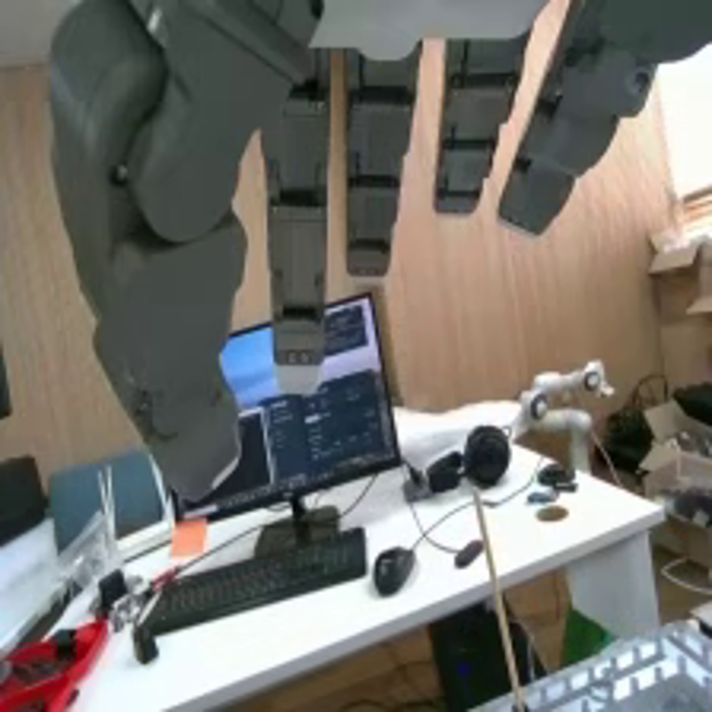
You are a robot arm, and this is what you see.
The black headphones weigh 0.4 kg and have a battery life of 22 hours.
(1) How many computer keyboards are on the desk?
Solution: There is one keyboard on the desk.
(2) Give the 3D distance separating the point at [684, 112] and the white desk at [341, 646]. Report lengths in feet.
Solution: Somewhere around 12.0 feet.
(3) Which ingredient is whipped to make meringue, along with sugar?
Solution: Egg whites
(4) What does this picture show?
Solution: A dark grey robotic hand hangs over a white desk with a monitor, keyboard, mouse, headphones and a small white robot arm, in front of a wood-panelled wall.
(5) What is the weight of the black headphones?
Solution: 0.4 kg
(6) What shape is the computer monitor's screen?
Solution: Rectangular
